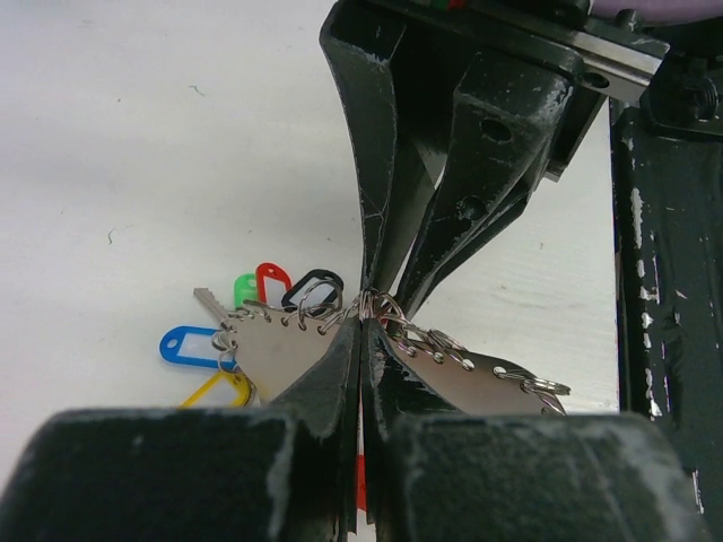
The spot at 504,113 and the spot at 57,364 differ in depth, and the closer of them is the spot at 504,113.
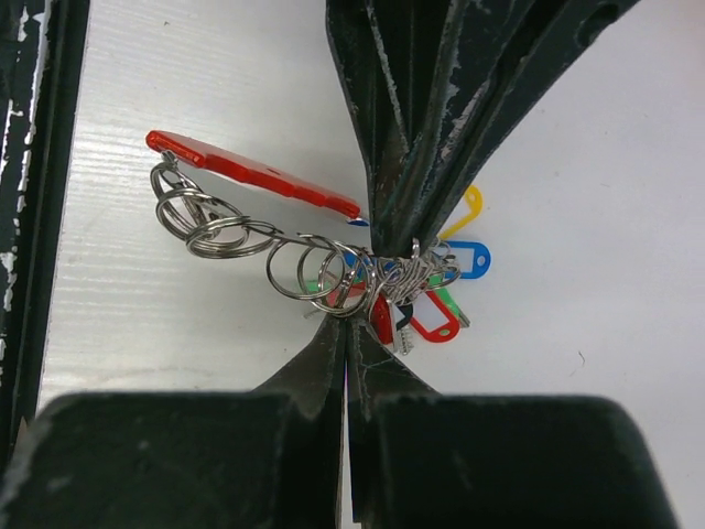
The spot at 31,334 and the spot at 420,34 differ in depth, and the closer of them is the spot at 420,34.
